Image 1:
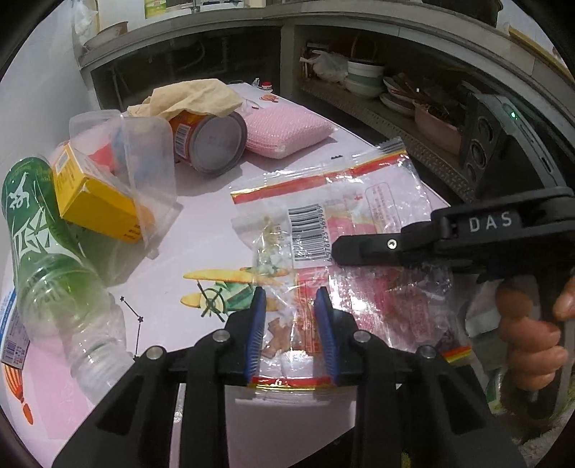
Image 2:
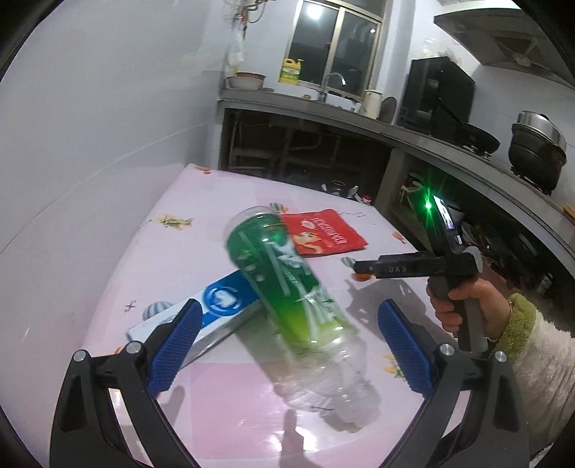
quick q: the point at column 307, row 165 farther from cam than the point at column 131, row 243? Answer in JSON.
{"value": true}
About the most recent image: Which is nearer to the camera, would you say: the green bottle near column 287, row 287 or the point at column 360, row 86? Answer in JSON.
{"value": "green bottle near column 287, row 287"}
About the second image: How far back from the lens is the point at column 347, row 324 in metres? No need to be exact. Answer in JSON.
{"value_m": 0.17}
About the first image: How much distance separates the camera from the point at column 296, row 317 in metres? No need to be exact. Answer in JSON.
{"value_m": 0.12}
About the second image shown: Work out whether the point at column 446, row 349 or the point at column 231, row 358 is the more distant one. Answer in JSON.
{"value": "point at column 231, row 358"}
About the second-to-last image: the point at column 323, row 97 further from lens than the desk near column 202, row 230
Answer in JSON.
{"value": true}
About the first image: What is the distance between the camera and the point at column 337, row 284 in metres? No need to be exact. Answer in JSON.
{"value_m": 0.13}
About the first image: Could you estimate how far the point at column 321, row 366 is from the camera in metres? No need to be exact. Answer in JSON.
{"value_m": 0.10}
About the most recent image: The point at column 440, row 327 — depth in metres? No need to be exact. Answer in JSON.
{"value_m": 0.26}
